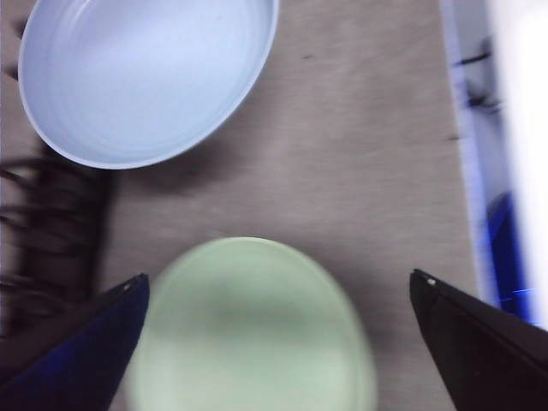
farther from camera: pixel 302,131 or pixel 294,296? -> pixel 302,131
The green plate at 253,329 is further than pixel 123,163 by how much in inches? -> 1.7 inches
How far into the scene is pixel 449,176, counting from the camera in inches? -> 11.7 inches
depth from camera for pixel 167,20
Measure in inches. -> 12.9 inches
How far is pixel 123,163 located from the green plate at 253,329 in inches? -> 6.4 inches
